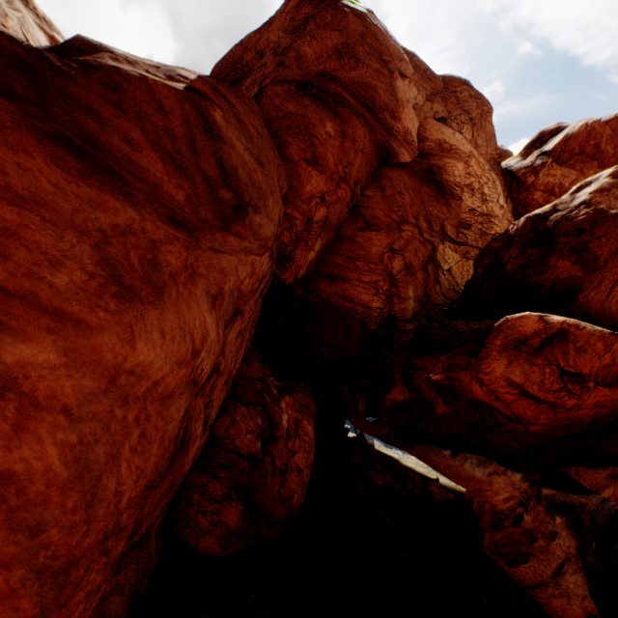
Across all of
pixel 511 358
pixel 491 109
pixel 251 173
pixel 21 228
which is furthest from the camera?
pixel 491 109

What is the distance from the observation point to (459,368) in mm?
10844

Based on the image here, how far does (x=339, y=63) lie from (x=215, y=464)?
21.2 m

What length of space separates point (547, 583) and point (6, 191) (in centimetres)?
1950

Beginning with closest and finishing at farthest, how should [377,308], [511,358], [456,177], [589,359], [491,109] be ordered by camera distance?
[589,359] < [511,358] < [377,308] < [456,177] < [491,109]

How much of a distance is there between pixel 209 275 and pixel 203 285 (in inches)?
15.4

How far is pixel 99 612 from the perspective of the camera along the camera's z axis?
7.49m

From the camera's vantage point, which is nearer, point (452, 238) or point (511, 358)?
point (511, 358)

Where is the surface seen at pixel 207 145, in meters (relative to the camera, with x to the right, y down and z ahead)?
(-3.08, -4.95, 9.35)

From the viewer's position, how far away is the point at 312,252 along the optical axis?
1678 centimetres

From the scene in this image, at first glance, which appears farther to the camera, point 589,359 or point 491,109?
point 491,109

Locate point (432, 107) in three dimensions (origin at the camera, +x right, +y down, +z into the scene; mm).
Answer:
(9220, -15078, 23141)

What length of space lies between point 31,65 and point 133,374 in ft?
25.8

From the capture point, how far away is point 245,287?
1077cm

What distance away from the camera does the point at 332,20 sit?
740 inches

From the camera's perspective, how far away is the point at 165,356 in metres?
7.48

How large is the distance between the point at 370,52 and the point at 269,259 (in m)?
15.0

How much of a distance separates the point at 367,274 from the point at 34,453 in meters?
14.4

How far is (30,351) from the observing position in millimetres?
5754

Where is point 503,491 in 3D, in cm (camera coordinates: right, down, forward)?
(822, 769, 1305)

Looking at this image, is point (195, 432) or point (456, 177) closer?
point (195, 432)

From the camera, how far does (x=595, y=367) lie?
8.52 m

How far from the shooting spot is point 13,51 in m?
7.36
